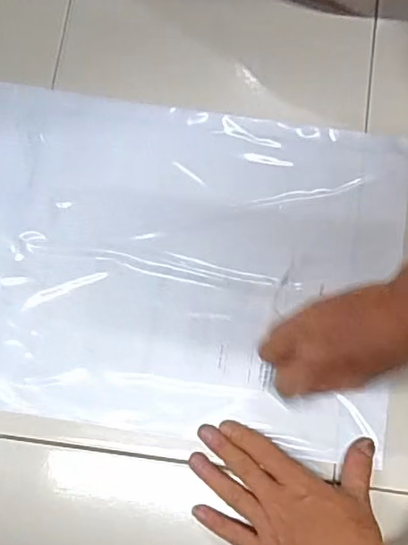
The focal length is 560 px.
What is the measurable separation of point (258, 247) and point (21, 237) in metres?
0.213

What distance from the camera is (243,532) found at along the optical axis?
0.431 m

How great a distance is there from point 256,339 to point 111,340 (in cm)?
12.7

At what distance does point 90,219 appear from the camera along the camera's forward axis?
0.510 meters

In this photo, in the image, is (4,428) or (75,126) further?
(75,126)

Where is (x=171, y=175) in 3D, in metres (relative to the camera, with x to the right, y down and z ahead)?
(-0.030, -0.086, 0.518)

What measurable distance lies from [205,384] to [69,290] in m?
0.145

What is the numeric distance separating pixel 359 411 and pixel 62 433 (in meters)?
0.253

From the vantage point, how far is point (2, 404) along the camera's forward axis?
472 millimetres

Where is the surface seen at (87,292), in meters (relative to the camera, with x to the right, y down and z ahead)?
(-0.103, 0.019, 0.495)

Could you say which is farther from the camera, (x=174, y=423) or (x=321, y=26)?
(x=321, y=26)

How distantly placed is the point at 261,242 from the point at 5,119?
260 millimetres

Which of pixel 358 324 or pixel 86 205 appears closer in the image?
pixel 358 324

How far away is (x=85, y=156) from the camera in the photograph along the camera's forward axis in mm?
521

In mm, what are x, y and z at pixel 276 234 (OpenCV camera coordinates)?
(65, -32, 508)

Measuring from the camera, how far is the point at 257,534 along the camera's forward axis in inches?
16.54

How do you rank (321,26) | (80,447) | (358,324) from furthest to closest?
(321,26) → (80,447) → (358,324)

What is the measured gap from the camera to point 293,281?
19.49 inches

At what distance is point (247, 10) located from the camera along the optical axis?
1.877ft

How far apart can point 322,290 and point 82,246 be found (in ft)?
0.708

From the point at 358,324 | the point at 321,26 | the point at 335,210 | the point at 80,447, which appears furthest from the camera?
the point at 321,26

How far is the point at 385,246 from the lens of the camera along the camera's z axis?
1.633 ft

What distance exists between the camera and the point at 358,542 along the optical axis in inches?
14.67
